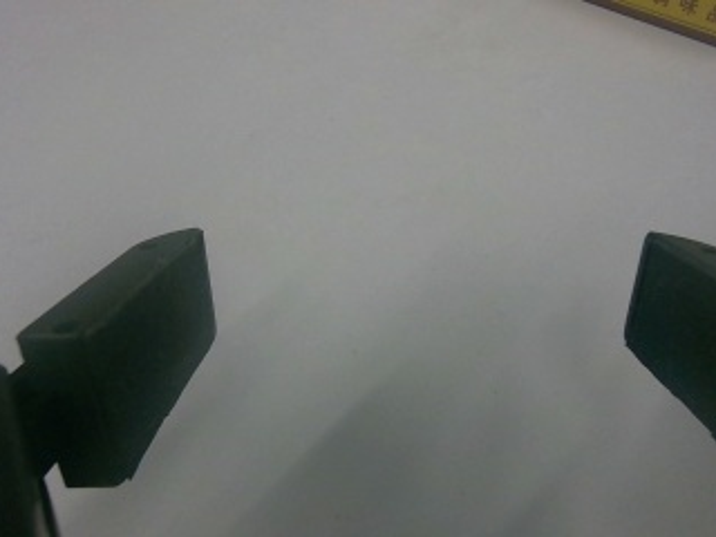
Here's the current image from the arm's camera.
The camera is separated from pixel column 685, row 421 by 11.5 cm.
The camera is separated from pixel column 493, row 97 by 19.4 cm.
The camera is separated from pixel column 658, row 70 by 19.1 cm.
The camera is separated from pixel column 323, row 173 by 18.3 cm.
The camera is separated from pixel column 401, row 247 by 15.8 cm.
